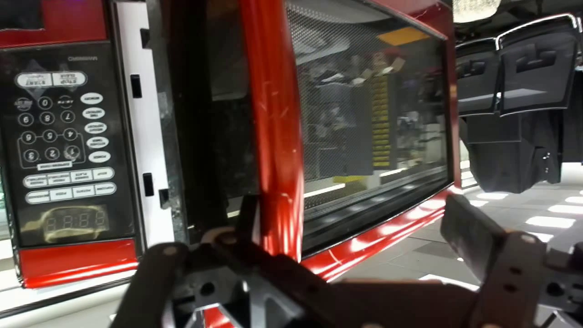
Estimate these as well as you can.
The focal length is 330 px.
in the picture how much farther away the surface at (x=493, y=70) is than the surface at (x=36, y=49)
Report lengths in inches. Number only.
=> 79.1
How much farther from the viewer is the surface at (x=523, y=181) than the surface at (x=424, y=311)? Report lengths in inches. Number only.
=> 100.7
What depth does the camera see the surface at (x=241, y=298) at? Report lengths in inches. Number only.
=> 4.6
Taking the surface at (x=208, y=289) as the closer one, how much farther is the surface at (x=513, y=171)? Report lengths in inches. Number only.
=> 99.9
Report the point-to-point distance between the surface at (x=241, y=298) and the surface at (x=208, y=289). Report lengths in inches. Number only.
=> 0.5
